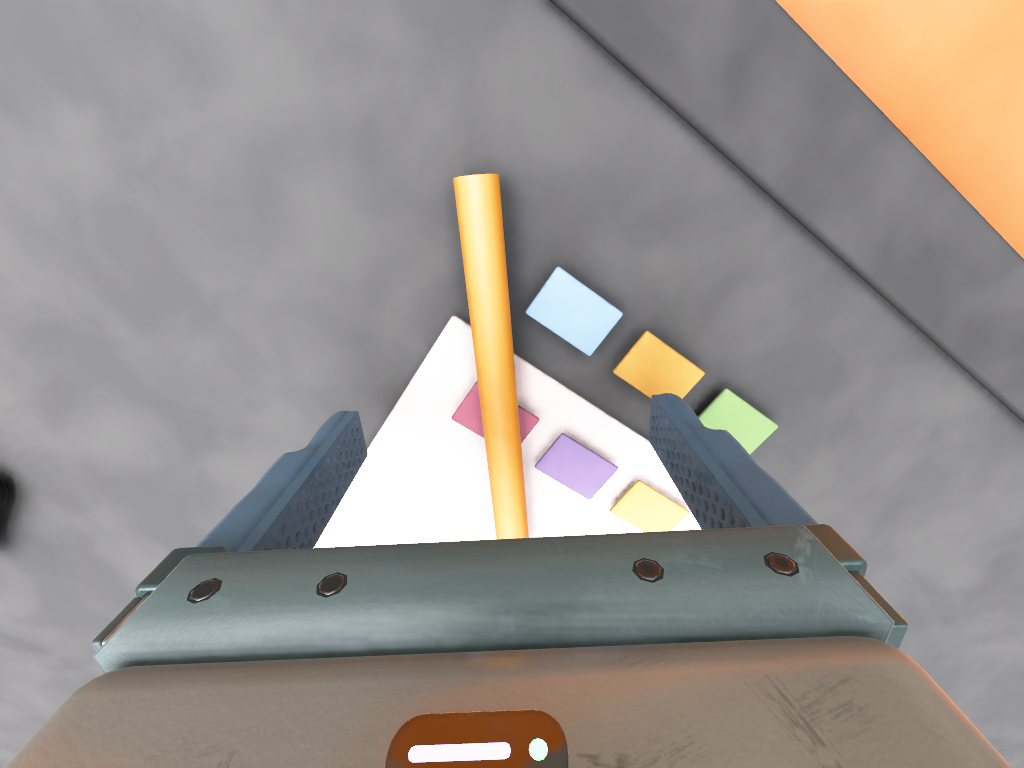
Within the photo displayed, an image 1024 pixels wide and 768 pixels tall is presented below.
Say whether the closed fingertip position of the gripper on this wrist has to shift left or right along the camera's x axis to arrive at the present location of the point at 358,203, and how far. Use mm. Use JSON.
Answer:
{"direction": "left", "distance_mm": 55}

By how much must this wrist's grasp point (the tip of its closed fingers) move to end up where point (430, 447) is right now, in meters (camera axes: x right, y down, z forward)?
(-0.035, 0.014, 0.033)

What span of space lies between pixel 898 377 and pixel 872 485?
0.190 feet

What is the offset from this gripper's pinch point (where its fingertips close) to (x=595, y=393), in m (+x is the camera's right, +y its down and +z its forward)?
(0.040, -0.012, 0.026)

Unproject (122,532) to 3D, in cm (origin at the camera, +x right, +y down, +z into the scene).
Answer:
(-20.2, 7.7, 21.8)

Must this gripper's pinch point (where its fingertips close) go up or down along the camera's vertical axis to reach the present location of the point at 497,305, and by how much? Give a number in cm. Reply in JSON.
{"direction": "up", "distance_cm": 4.5}

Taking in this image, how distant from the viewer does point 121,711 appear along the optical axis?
0.166 feet

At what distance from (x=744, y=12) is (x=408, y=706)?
0.195 metres

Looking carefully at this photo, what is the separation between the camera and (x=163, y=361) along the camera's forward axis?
0.182 meters

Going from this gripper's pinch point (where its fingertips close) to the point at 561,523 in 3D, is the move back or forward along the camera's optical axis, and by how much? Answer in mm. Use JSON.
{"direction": "forward", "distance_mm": 50}

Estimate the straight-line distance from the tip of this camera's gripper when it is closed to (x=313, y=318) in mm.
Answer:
92

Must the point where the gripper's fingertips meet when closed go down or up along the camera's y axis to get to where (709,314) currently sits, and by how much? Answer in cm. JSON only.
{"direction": "up", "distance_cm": 4.5}

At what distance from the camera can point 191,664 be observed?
0.058 meters

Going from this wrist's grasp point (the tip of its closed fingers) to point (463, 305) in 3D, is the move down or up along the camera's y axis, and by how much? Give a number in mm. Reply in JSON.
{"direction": "up", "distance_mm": 48}

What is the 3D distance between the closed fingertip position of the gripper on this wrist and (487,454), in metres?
0.028

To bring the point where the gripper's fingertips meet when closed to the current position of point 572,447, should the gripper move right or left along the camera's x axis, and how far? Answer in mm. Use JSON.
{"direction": "right", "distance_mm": 30}

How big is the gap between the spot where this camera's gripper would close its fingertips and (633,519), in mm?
91

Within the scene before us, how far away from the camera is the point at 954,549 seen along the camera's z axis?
0.225 metres

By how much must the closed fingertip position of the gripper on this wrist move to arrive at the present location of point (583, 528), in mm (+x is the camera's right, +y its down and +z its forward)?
(39, 58, 51)

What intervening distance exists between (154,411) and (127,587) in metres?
0.119
